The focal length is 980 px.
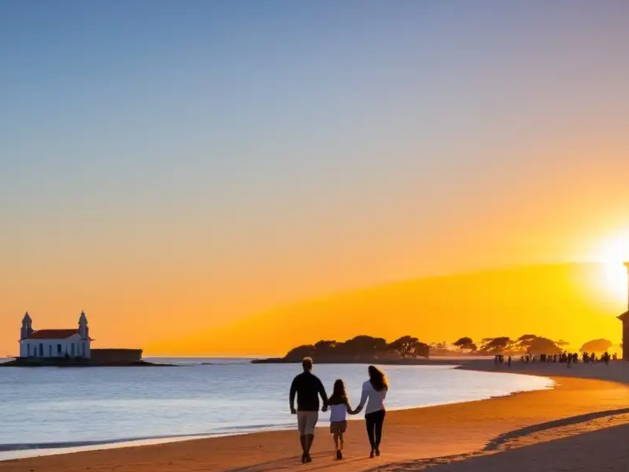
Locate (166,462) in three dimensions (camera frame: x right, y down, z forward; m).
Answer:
(-3.36, 5.11, 22.26)

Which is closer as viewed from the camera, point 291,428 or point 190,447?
point 190,447

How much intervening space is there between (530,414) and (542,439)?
12.6 m

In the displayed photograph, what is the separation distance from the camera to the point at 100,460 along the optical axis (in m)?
23.0

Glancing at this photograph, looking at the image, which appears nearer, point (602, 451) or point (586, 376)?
point (602, 451)

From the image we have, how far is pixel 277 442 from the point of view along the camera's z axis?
26.5m

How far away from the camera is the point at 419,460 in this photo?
19179 mm

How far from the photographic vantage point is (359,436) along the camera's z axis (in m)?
27.6

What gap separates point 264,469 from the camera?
19.9m

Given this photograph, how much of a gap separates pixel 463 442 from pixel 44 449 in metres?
12.5

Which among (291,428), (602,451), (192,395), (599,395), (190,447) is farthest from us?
(192,395)

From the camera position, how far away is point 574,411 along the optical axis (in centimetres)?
3543

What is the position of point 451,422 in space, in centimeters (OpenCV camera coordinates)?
(459, 629, 3274)

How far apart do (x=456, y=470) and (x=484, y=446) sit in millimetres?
6893

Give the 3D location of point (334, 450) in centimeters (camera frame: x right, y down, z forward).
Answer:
(49, 515, 2342)

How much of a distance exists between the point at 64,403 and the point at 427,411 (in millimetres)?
32691

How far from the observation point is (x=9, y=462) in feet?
76.5

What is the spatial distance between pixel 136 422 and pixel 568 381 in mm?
38792

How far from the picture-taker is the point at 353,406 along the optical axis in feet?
176

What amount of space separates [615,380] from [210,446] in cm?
4475

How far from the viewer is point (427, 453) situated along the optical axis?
2228 centimetres

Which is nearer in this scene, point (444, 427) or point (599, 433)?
point (599, 433)

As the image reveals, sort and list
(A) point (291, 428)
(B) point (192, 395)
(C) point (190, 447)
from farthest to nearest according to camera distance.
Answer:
(B) point (192, 395)
(A) point (291, 428)
(C) point (190, 447)
